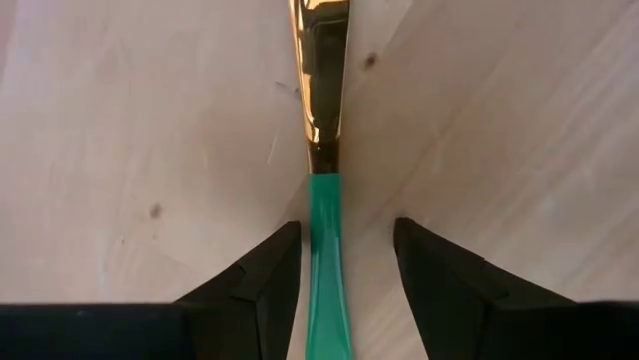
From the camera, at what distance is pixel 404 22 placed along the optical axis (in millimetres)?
67

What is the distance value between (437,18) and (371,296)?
0.078 meters

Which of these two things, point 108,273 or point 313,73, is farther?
point 108,273

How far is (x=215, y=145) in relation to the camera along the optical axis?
83mm

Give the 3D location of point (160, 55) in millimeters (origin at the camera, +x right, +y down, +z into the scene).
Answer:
(-37, -30, 74)

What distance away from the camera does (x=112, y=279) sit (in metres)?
0.107

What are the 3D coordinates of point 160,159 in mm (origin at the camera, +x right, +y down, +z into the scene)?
(-43, -6, 86)

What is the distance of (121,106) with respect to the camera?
0.263 ft

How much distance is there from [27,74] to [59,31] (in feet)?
0.050

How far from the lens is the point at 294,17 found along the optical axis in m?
0.069

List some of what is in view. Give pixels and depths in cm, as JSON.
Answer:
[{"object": "teal-handled knife", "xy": [324, 150], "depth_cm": 8.1}]

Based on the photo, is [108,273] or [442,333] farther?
[108,273]

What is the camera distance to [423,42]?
0.225 feet

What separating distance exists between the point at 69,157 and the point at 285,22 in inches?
2.75

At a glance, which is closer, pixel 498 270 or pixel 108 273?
pixel 498 270

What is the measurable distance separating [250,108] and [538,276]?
3.65 inches

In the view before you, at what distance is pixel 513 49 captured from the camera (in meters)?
0.068

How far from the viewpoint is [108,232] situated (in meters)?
0.098
